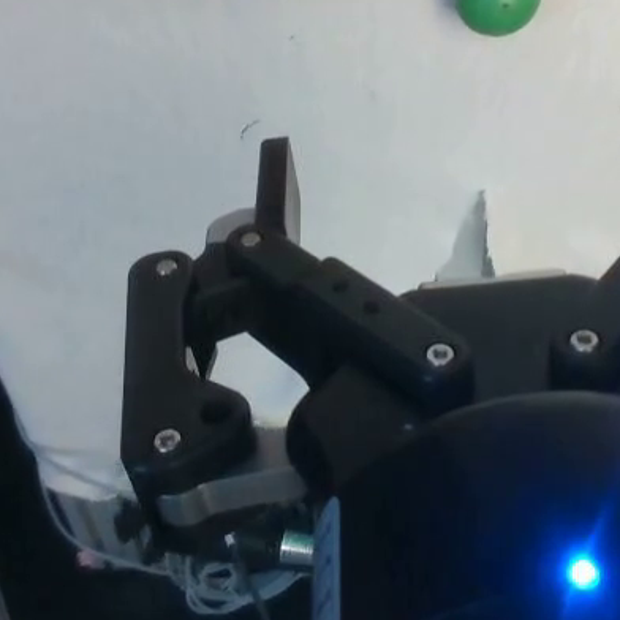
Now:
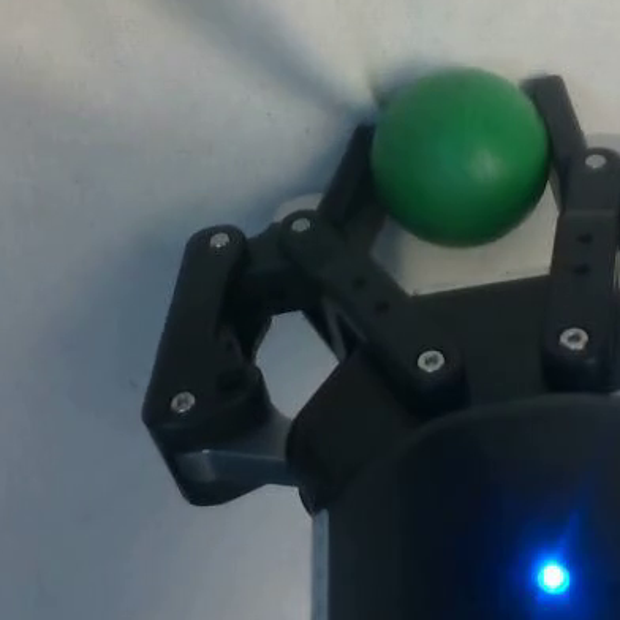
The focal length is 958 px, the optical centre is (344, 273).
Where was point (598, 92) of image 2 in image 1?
out of view
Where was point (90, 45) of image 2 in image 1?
out of view
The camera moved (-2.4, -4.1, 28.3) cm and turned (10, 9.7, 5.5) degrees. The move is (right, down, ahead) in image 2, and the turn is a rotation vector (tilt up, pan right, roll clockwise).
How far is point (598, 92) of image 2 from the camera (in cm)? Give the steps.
Match in image 1: out of view, so can't triangulate
Depth ≈ 25.7 cm
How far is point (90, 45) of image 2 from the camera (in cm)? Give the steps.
Match in image 1: out of view, so can't triangulate
Depth ≈ 22.4 cm
